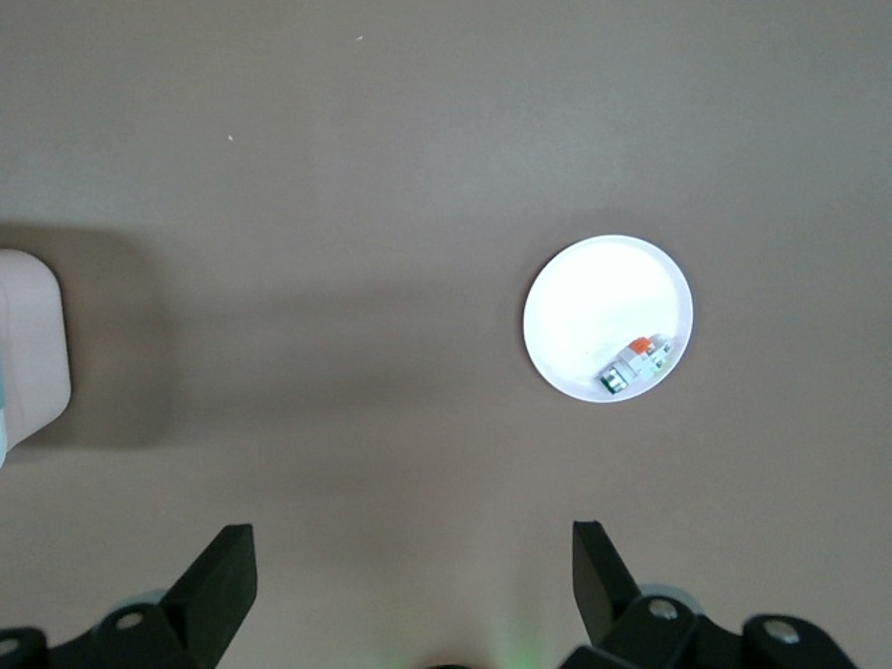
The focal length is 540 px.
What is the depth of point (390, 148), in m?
0.56
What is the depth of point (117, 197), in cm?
57.0
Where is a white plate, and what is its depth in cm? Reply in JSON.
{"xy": [611, 289], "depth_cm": 59.1}
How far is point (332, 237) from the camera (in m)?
0.58
